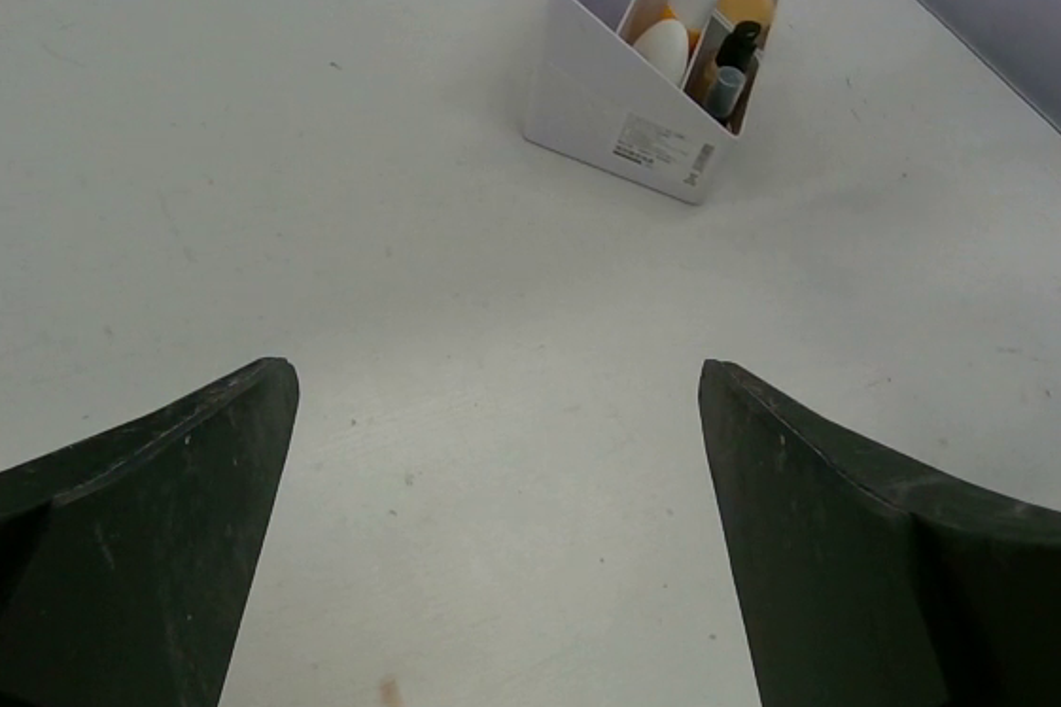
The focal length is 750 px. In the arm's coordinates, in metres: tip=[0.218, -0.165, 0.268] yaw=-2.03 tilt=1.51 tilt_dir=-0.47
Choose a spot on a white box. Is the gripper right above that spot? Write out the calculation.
White box: at (602, 97)
Spot straight below the gripper: (416, 634)
Offset right in the image ≈ 0.090 m
Offset up in the image ≈ 0.319 m
Image right, in the arm's axes = (cos(yaw), sin(yaw)) = (cos(-2.03), sin(-2.03)) = (-0.443, -0.896)
Image up, in the arm's axes = (-sin(yaw), cos(yaw)) = (0.896, -0.443)
Move = offset right × image right + offset up × image up = 0.090 × (-0.443, -0.896) + 0.319 × (0.896, -0.443) = (0.246, -0.222) m
Goal = tip + move = (0.218, -0.165) + (0.246, -0.222) = (0.464, -0.387) m
Length of the move = √(0.246² + (-0.222)²) = 0.331 m
Lined up (within 0.02 m)? 0.331 ≥ 0.02, so no
